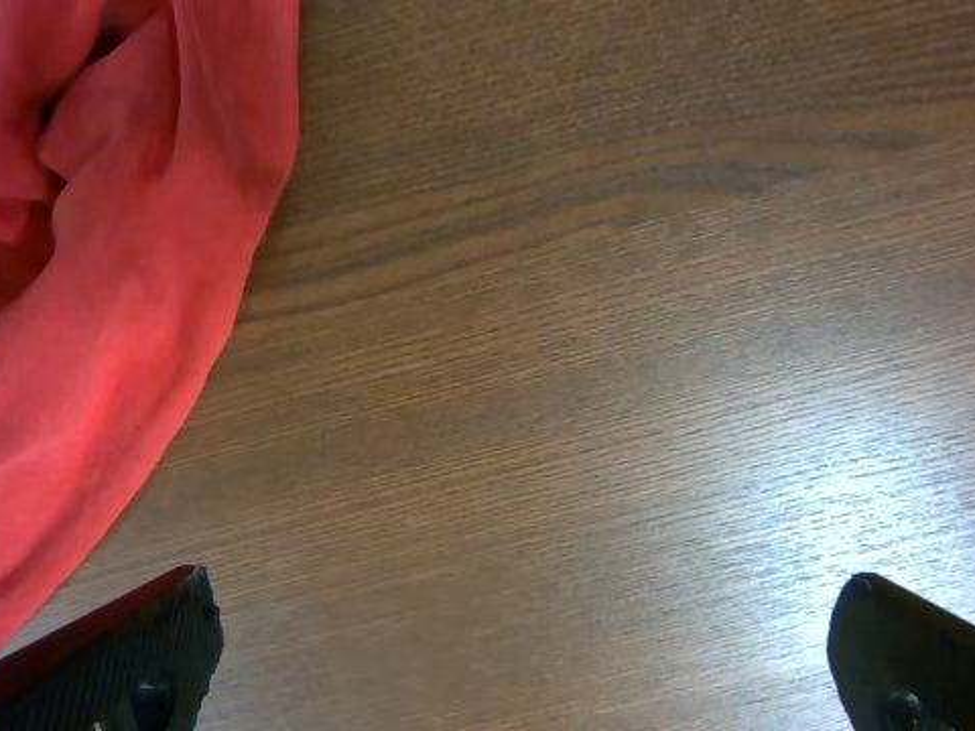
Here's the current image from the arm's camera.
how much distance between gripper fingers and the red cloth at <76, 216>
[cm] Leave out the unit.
19.7
